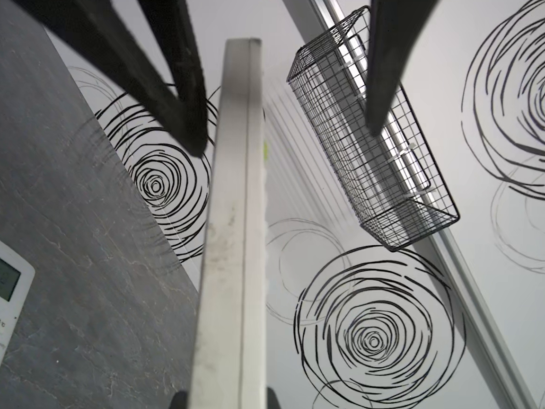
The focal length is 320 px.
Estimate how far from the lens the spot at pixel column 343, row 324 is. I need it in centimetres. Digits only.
63.7
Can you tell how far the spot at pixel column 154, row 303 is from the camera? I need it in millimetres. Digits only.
390
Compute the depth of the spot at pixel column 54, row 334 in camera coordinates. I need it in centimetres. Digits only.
22.0
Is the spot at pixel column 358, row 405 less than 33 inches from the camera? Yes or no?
Yes
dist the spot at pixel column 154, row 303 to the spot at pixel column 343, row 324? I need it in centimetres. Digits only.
39.2
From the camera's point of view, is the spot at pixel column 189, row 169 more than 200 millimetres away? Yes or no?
Yes
